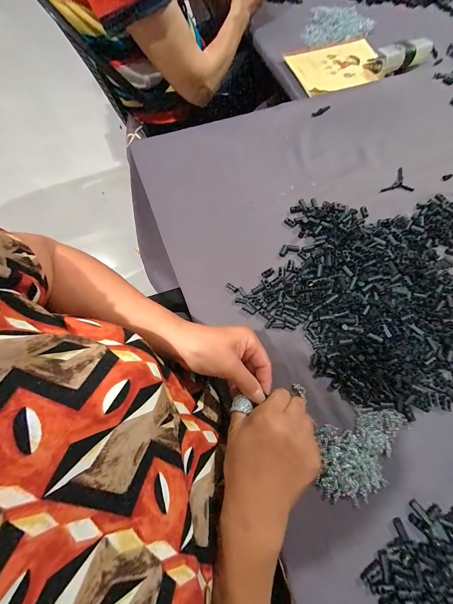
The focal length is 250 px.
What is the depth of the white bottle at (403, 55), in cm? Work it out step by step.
Opposite edges: (364, 68), (432, 43)
Real size ~ 15.9 cm
Size in the image = sqrt((432 - 364)**2 + (68 - 43)**2) = 72 px
Distance from the camera = focal length * real size / size in the image = 250 * 15.9 / 72 = 55.2 cm
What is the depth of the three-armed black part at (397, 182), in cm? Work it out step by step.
Opposite edges: (380, 189), (414, 189)
Real size ~ 5.8 cm
Size in the image = 414 - 380 = 34 px
Distance from the camera = focal length * real size / size in the image = 250 * 5.8 / 34 = 42.6 cm
